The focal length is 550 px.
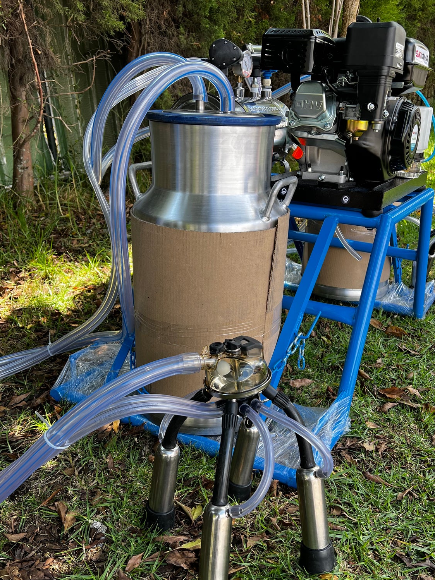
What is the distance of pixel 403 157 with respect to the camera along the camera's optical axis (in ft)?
7.15

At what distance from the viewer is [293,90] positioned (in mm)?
2271

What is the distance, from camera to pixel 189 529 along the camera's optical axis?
5.33 feet

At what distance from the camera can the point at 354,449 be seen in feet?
6.48

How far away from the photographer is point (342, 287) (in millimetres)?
2927

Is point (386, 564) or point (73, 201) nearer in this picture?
point (386, 564)

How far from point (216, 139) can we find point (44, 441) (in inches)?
36.7

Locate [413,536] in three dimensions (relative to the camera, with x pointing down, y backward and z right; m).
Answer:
(0.73, -1.61, 0.58)

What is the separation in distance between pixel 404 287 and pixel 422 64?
128 centimetres

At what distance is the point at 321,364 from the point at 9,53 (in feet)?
9.30

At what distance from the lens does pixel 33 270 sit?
3.35 m

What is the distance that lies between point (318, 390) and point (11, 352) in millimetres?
1385

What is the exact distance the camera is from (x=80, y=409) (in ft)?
4.16

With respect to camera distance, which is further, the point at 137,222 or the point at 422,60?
the point at 422,60

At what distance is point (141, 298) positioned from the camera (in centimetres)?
185

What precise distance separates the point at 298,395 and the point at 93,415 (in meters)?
1.19

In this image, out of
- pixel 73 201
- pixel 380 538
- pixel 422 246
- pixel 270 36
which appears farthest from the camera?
pixel 73 201

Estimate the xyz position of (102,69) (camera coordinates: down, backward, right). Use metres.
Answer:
(-1.83, -4.72, -0.96)

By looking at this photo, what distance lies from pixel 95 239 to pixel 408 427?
2.52 meters

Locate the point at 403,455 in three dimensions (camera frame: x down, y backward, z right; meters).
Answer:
(0.59, -1.94, 0.66)

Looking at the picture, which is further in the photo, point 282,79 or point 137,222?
point 282,79

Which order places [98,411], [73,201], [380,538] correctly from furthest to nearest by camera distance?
[73,201] → [380,538] → [98,411]

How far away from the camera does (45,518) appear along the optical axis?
65.5 inches
